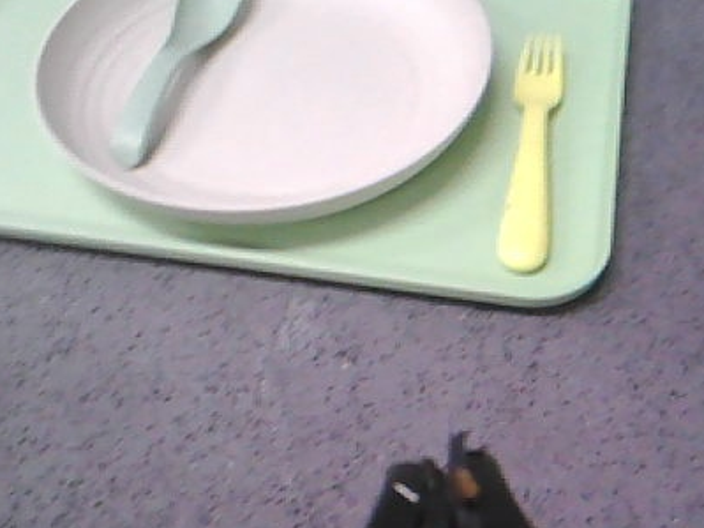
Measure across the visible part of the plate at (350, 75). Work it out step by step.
Actual span ≈ 22.0 cm
Opposite edges: (37, 73), (487, 73)
Span in the image = 487 − 37 = 450 px
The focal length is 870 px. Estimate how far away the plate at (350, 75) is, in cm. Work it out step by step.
Distance from the camera = focal length × actual span ÷ span in the image = 870 × 22.0 ÷ 450 = 42.5 cm
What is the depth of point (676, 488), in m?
0.321
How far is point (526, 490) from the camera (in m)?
0.321
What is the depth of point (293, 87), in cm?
46.2
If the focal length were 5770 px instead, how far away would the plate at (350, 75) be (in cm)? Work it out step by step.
Distance from the camera = focal length × actual span ÷ span in the image = 5770 × 22.0 ÷ 450 = 282.1 cm
